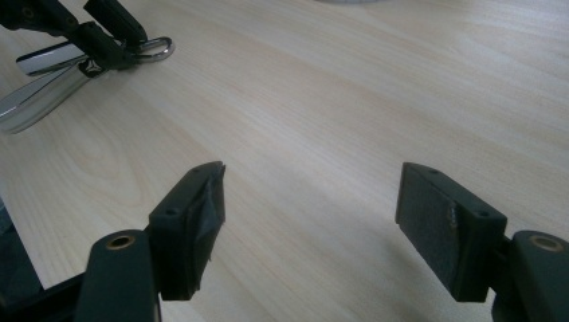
Find the depth of the keys @ column 40, row 81. (Unit: centimetres) Format: JSON
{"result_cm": 22.0}
What's the camera's distance to the spot at column 399, row 65? (Unit: centimetres) Format: JSON
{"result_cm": 16.7}
Which one's nearer, the spot at column 564, row 195 or the clip @ column 159, row 46? Format: JSON
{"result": "spot at column 564, row 195"}
How far does the clip @ column 159, row 46 sit from the spot at column 116, row 230? (Unit: centimetres) Format: JSON
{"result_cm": 14.7}
How much more distant from the viewpoint is the spot at column 462, row 15 than the spot at column 377, row 148? (Unit: centimetres) Format: JSON
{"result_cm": 2.6}
Looking at this photo, what's the depth of the spot at column 116, row 230? (Unit: centimetres) Format: JSON
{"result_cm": 16.0}
Which is nearer to the camera, would you say: the spot at column 89, row 26 or the spot at column 489, row 271? Format: JSON
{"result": "spot at column 489, row 271"}
